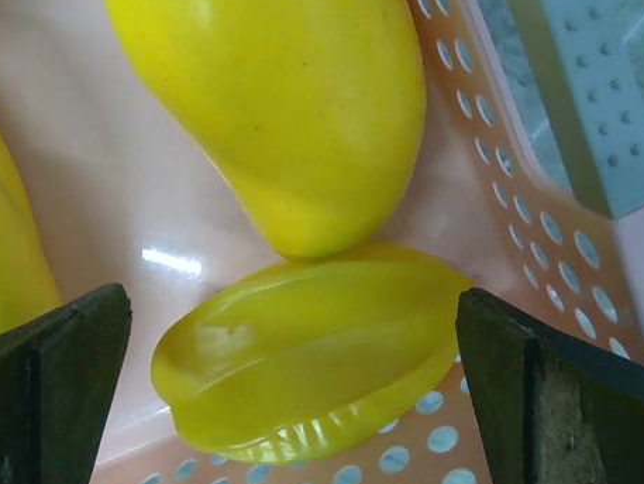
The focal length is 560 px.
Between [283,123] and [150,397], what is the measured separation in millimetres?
129

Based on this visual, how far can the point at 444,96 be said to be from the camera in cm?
16.9

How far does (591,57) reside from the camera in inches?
3.60

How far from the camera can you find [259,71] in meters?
0.129

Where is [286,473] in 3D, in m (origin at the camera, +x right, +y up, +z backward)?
(-0.012, -0.077, -0.186)

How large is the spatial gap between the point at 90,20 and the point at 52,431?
117 millimetres

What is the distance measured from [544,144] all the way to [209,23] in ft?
0.380

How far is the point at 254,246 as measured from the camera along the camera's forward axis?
0.621ft

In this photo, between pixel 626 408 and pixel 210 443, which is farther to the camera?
pixel 210 443

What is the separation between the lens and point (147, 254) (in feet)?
0.617

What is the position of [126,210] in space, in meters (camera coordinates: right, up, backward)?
(-0.065, 0.010, -0.182)

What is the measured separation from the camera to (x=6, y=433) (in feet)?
0.282

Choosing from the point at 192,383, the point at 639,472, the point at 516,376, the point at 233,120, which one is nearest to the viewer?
the point at 639,472

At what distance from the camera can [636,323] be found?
11.6cm

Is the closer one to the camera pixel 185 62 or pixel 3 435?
pixel 3 435

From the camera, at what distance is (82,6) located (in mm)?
159

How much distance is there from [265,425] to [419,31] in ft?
0.398

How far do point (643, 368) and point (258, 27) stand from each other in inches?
4.01

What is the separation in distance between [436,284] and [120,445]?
0.143 meters

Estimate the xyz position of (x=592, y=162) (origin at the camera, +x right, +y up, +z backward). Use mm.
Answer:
(49, 14, -100)

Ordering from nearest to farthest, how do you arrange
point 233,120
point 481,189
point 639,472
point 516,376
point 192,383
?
point 639,472 < point 516,376 < point 233,120 < point 192,383 < point 481,189

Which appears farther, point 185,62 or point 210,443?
point 210,443

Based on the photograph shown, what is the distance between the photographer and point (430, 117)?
175 millimetres
